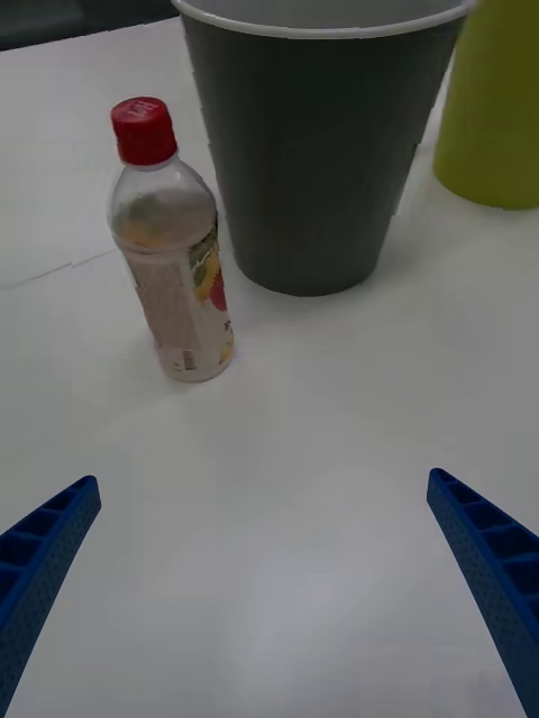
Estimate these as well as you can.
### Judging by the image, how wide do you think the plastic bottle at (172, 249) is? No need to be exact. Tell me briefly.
To grasp the plastic bottle at (172, 249), the gripper must open about 0.06 m.

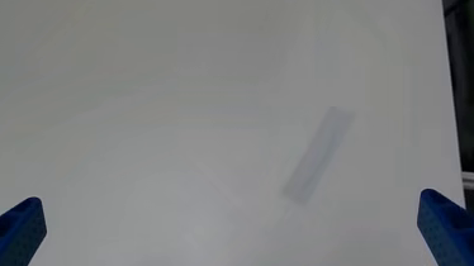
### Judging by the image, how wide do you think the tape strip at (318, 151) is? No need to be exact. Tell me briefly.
To grasp the tape strip at (318, 151), the gripper must open about 0.02 m.

